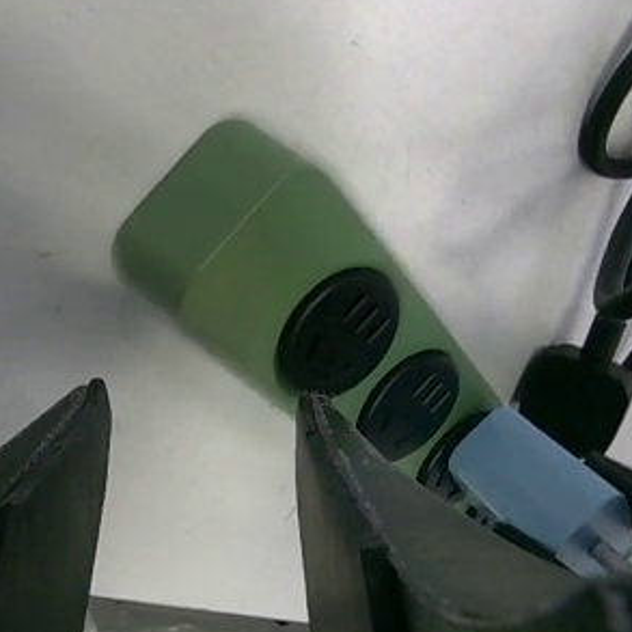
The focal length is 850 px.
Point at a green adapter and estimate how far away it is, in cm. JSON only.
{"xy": [244, 242], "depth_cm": 17.3}
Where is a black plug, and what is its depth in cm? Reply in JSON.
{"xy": [574, 397], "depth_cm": 31.1}
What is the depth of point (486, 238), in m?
0.267
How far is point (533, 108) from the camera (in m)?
0.248
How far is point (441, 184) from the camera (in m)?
0.242
